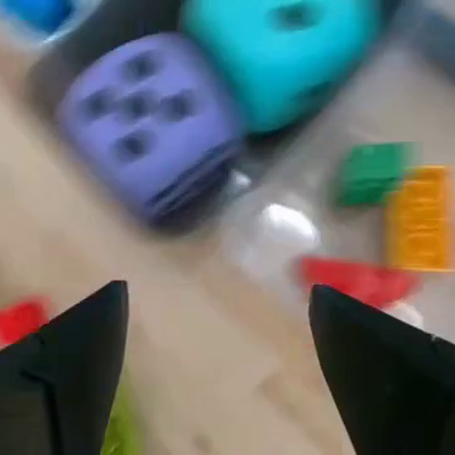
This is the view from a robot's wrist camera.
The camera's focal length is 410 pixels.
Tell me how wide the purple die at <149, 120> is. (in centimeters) around 8.7 cm
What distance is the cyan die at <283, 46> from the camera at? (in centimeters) around 21.6 cm
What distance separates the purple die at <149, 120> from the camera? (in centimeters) around 22.2 cm
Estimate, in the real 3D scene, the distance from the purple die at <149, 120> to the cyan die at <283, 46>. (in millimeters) around 81 mm
